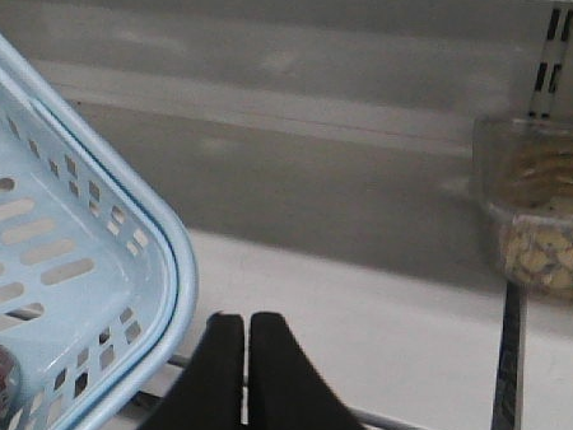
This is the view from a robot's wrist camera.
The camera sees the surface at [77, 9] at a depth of 742 millimetres.
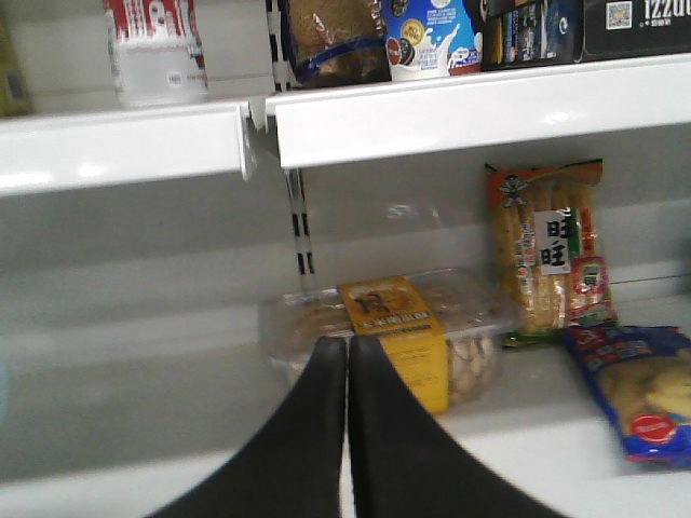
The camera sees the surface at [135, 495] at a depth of 439 millimetres.
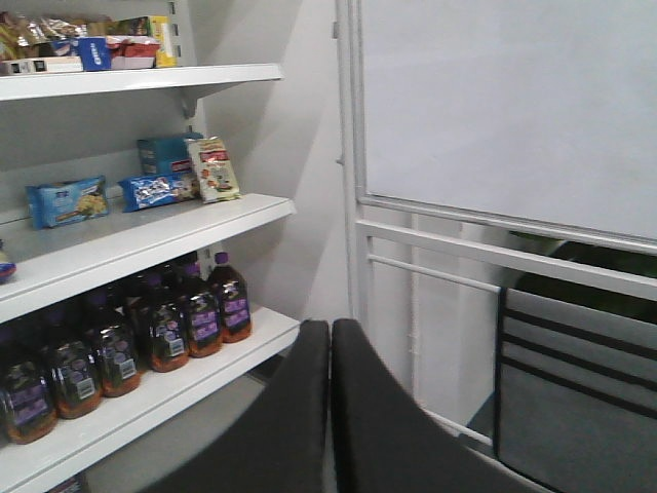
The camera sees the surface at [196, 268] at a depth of 1135 millimetres.
